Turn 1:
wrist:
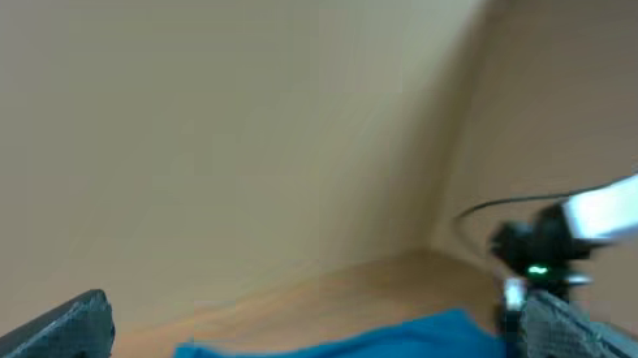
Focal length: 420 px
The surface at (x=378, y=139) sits 34.6 inches from the camera.
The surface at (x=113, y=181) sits 22.3 inches from the camera.
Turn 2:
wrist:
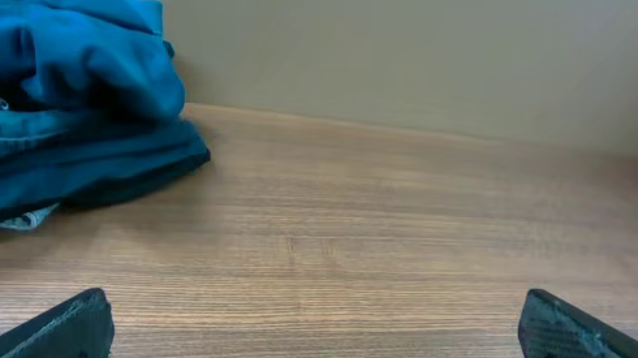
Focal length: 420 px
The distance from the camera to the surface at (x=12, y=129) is 11.2 inches.
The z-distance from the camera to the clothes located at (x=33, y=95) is 11.8 inches.
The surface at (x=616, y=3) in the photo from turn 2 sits 23.1 inches from the camera.
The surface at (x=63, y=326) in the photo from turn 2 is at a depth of 3.1 inches.
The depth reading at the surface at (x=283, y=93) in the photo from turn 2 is 23.7 inches.
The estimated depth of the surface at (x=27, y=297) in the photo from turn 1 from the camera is 21.7 inches.
